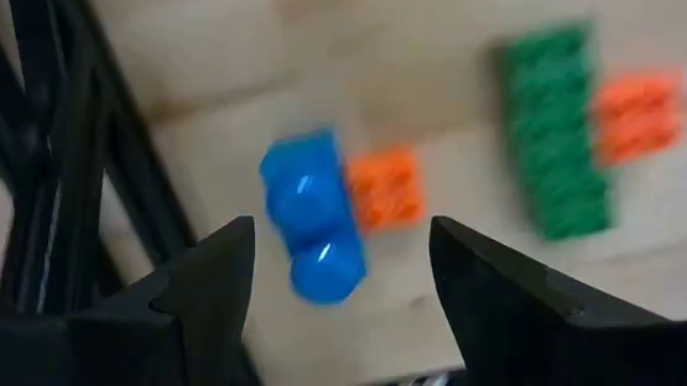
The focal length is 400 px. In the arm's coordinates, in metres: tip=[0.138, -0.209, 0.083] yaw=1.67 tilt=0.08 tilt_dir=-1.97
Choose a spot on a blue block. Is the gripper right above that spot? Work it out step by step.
Blue block: pixel (311, 212)
Spot straight below the gripper: (344, 169)
Offset right in the image: about -0.013 m
Offset up in the image: about -0.011 m
Image right, in the arm's axes = (cos(yaw), sin(yaw)) = (cos(1.67), sin(1.67)) = (-0.099, 0.995)
Image up, in the arm's axes = (-sin(yaw), cos(yaw)) = (-0.995, -0.099)
Move = offset right * image right + offset up * image up = -0.013 * (-0.099, 0.995) + (-0.011) * (-0.995, -0.099) = (0.012, -0.012) m
New position = tip + move = (0.138, -0.209) + (0.012, -0.012) = (0.150, -0.221) m
Distance to move = sqrt(0.012^2 + (-0.012)^2) = 0.017 m
Lined up (within 0.02 m)? 0.017 < 0.02, so yes
